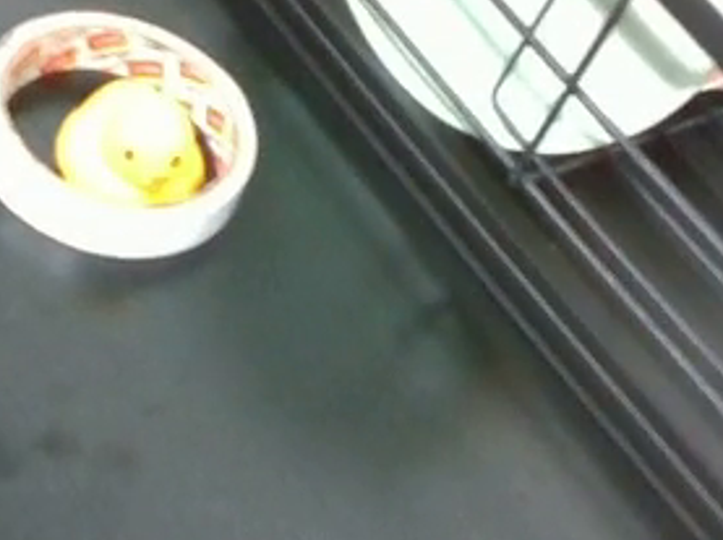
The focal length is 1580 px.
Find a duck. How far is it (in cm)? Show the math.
Location: (129, 147)
Endpoints: (56, 142), (199, 142)
Size in the image = 199 - 56 = 143 px
True size ≈ 4.8 cm
Depth = focal length · true size / size in the image = 1580 · 4.8 / 143 = 53.0 cm
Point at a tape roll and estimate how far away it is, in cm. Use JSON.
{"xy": [123, 45], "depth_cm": 54.7}
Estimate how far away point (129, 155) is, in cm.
51.1
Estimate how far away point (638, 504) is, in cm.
52.0
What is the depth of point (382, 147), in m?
0.58
